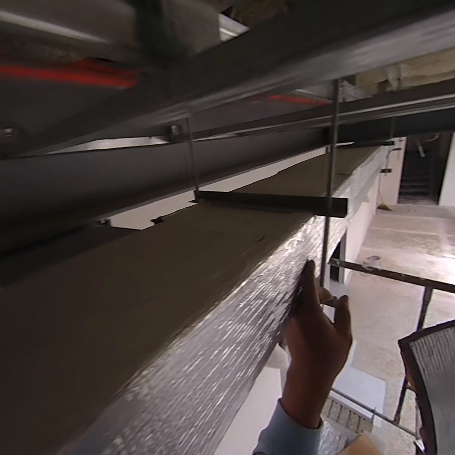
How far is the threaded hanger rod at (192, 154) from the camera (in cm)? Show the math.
Endpoints: (187, 116), (197, 192)
True span ≈ 16.3 cm
Apparent span = √((197 − 187)² + (192 − 116)²) = 77 px
Focal length ≈ 220 px
Distance from the camera = focal length × true span / apparent span = 220 × 16.3 / 77 = 46.6 cm
